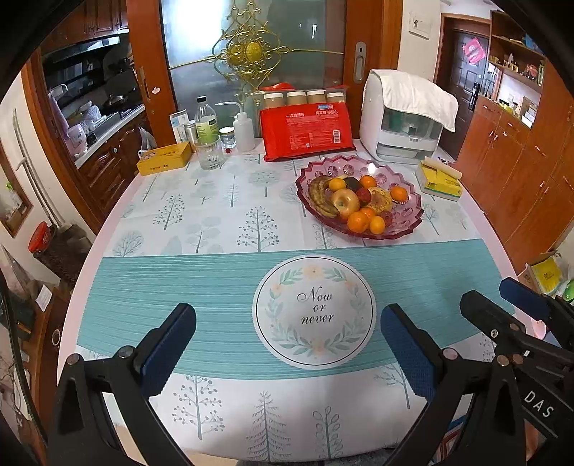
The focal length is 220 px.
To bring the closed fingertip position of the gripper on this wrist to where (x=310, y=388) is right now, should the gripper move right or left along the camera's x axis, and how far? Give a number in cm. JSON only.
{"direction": "right", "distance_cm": 3.6}

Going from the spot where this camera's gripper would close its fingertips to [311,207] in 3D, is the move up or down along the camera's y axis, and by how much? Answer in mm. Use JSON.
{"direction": "up", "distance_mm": 98}

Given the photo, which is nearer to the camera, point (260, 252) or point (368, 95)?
point (260, 252)

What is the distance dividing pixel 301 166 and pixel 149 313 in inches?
20.80

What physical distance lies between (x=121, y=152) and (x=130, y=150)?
5.16 inches

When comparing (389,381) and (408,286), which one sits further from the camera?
(408,286)

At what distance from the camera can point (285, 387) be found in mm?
265

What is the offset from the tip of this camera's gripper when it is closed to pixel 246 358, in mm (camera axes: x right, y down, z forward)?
(-58, 137, 162)

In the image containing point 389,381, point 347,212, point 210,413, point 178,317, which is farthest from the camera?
point 347,212

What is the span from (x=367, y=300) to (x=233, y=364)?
241 mm

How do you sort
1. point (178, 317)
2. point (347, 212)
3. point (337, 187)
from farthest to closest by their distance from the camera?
point (337, 187)
point (347, 212)
point (178, 317)

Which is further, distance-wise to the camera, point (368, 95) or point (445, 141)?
point (445, 141)

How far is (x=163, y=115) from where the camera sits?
2.060 feet

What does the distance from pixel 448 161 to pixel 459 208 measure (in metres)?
2.469

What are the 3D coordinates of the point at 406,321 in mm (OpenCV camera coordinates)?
(55, 36, 86)

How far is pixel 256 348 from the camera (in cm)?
30.3

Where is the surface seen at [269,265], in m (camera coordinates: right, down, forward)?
(-0.030, 0.041, 0.397)

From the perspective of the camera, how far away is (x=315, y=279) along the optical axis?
1.237 ft

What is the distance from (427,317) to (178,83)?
3.169 feet

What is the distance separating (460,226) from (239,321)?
1.910 feet

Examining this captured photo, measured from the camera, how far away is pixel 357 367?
0.916ft

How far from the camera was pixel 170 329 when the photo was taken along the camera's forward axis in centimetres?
8.3

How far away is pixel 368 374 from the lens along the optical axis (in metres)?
0.271

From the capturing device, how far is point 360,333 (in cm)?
31.4

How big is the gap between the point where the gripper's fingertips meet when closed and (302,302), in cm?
23.1

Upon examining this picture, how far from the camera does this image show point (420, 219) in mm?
365

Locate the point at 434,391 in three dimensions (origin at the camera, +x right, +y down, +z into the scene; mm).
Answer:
(53, 53, 52)
